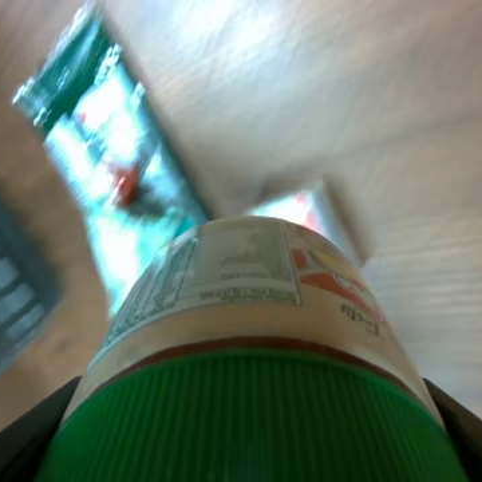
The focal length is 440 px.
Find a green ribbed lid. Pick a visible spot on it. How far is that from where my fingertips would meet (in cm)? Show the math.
Where the fingertips would meet: pixel (252, 399), depth ≈ 9.5 cm
Green ribbed lid: pixel (165, 422), depth ≈ 5.8 cm
Forward = object depth - fingertip depth = 5.8 - 9.5 = -3.7 cm
Right of the fingertips ≈ -1.2 cm
Down from the fingertips ≈ -1.0 cm
Total distance = √(forward² + right² + down²) = √((-3.7)² + (-1.2)² + (-1.0)²) = 4.0 cm
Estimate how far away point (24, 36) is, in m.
0.354
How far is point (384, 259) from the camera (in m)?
0.284
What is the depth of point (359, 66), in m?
0.232
